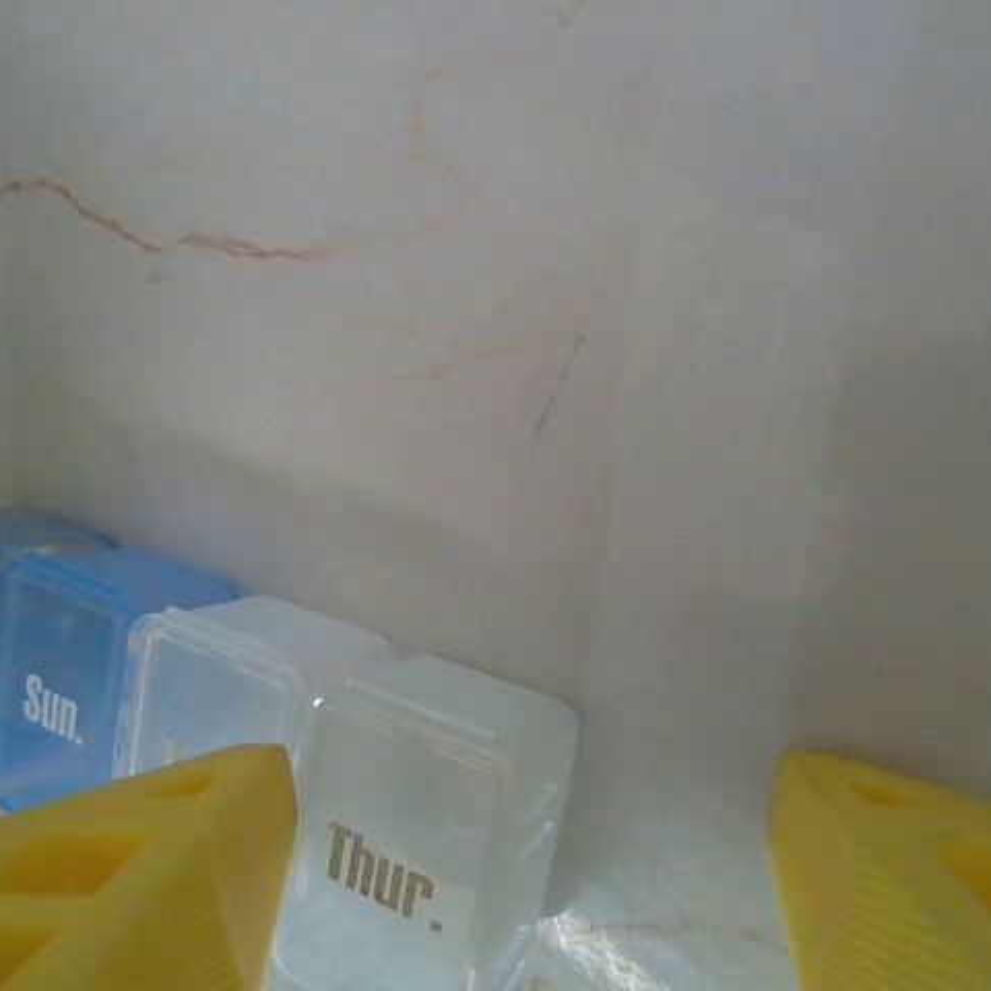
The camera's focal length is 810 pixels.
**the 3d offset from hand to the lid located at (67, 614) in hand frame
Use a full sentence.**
To bring the fingertips to the lid located at (67, 614), the gripper must move 64 mm to the left, 7 mm up and 23 mm forward.

